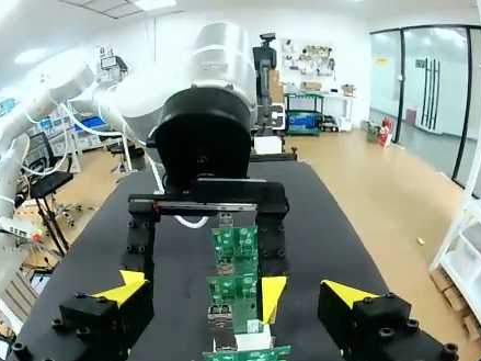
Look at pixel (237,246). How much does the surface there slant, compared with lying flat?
86°
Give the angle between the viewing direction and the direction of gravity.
64°
